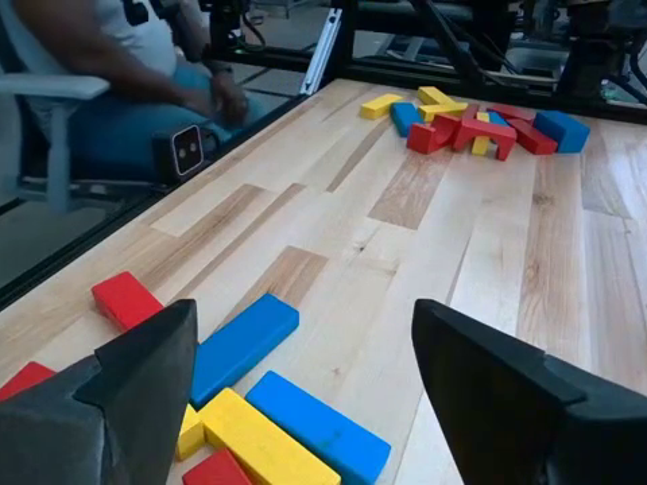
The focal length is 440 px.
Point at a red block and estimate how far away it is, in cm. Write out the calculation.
Position in the image: (128, 303)
Opposite edges: (108, 317), (140, 284)
Apparent span = √((140 - 108)² + (317 - 284)²) = 46 px
Physical span ≈ 3.1 cm
Distance from the camera = focal length × physical span / apparent span = 440 × 3.1 / 46 = 29.7 cm
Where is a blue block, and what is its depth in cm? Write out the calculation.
Position in the image: (239, 345)
Opposite edges: (222, 329), (252, 367)
Apparent span = √((252 - 222)² + (367 - 329)²) = 48 px
Physical span ≈ 3.0 cm
Distance from the camera = focal length × physical span / apparent span = 440 × 3.0 / 48 = 27.5 cm
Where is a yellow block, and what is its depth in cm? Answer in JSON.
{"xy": [278, 462], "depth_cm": 20.6}
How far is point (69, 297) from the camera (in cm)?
31.9
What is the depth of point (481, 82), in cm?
66.1
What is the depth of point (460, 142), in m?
0.514
